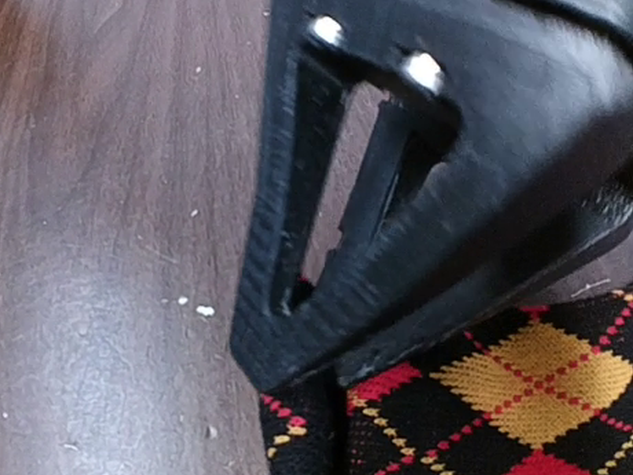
Query: So how far is the sock located at (x=534, y=449) from the spot at (x=253, y=430)?
a) 4.7 cm
b) 7.0 cm
c) 3.2 cm
Result: b
Query: What's farther from the viewpoint: the spot at (x=505, y=304) or the spot at (x=169, y=335)?
a) the spot at (x=169, y=335)
b) the spot at (x=505, y=304)
Result: a
Query: How much distance separates the camera from the sock located at (x=534, y=449)?
a) 9.9 cm
b) 17.9 cm
Result: a
Query: If you measured straight from the spot at (x=505, y=304) to the spot at (x=70, y=260) with a ruler, what would you get?
a) 11.8 cm
b) 25.3 cm
c) 2.5 cm
d) 5.5 cm
Result: a
Query: How far away from the viewer does the spot at (x=70, y=260) sit?
a) 35.1 cm
b) 12.6 cm
c) 21.0 cm
d) 58.7 cm
Result: b
Query: Guess how far the spot at (x=57, y=353) is from the lens.
a) 2.3 cm
b) 11.1 cm
c) 5.1 cm
Result: b
